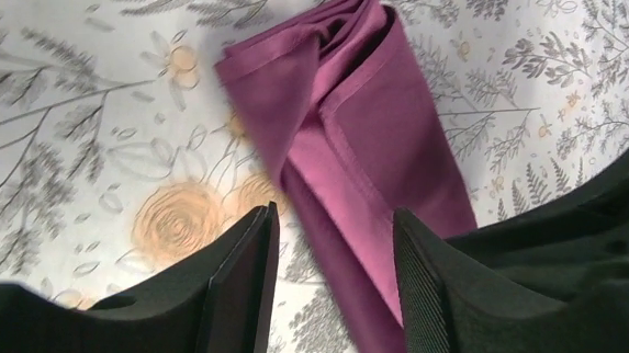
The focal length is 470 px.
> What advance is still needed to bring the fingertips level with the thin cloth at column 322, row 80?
2.9 inches
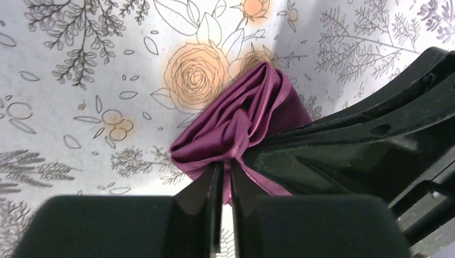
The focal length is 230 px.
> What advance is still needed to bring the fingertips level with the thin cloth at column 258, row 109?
0.7 inches
